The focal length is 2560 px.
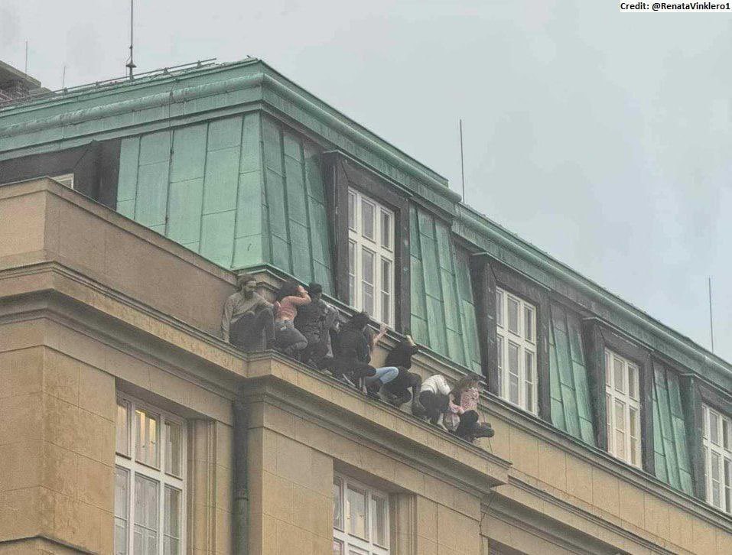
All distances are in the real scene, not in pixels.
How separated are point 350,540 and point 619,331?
1191 cm

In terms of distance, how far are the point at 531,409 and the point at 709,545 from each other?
260 inches

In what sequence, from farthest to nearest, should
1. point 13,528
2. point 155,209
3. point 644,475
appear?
point 644,475
point 155,209
point 13,528

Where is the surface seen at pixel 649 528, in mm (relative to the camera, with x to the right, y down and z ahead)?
(5675, 5039, 51312)

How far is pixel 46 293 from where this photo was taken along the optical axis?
120 feet

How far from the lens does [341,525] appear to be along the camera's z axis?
42.1m

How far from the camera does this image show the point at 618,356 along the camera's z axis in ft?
173

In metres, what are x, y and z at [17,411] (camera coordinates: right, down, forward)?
(-4.90, 1.89, 36.00)

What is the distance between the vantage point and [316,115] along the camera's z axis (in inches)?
1729

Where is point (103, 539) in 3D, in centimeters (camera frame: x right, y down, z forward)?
(-374, 373, 3644)

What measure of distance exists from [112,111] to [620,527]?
13541mm

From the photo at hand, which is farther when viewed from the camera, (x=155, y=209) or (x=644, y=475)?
(x=644, y=475)

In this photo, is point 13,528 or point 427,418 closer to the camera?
point 13,528

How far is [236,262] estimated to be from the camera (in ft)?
136

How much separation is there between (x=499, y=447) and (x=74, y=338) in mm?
12304

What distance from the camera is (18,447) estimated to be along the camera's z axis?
3575 cm

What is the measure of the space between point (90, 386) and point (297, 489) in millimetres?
4728

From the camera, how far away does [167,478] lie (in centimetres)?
3866

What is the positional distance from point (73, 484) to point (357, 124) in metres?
11.2

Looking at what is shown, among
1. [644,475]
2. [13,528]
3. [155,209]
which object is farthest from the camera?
[644,475]

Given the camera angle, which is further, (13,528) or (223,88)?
(223,88)

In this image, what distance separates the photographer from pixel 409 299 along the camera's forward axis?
45.2 m

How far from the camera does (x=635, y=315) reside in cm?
5281
